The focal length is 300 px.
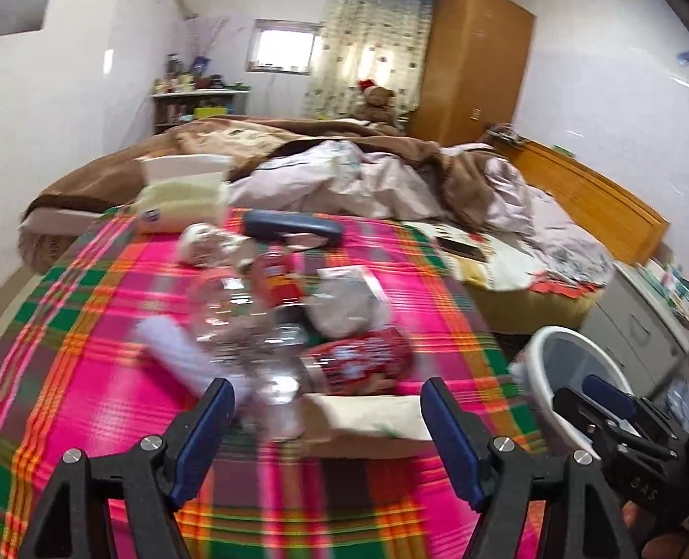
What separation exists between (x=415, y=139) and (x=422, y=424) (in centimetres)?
101.1

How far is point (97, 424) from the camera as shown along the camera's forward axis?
149 mm

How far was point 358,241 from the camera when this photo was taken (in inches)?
17.59

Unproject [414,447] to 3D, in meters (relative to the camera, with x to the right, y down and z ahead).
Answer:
(0.046, 0.106, 0.168)

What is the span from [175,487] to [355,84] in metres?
2.739

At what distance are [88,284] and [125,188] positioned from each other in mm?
355

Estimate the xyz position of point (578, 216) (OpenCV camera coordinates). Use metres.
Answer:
(1.141, -0.333, 1.128)

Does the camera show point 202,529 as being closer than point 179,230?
Yes

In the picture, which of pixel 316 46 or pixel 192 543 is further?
pixel 316 46

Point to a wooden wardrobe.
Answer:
[473,58]

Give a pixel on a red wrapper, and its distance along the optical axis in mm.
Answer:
[360,362], 204 mm

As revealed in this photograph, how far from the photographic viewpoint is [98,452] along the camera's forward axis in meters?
0.131

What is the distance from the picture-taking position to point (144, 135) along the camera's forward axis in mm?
1712

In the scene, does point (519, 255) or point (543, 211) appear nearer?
point (519, 255)

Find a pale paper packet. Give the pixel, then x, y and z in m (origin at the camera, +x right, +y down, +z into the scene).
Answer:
(370, 418), at (0.015, 0.076, 0.154)

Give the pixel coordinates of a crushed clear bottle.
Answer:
(233, 318)

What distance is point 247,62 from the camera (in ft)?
6.535

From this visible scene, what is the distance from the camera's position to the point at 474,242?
2.900 feet

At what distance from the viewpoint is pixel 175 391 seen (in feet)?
0.645

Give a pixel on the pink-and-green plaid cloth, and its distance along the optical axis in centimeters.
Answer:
(100, 396), 16.7 centimeters

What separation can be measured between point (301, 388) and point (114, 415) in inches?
5.84

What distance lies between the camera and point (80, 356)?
187 mm
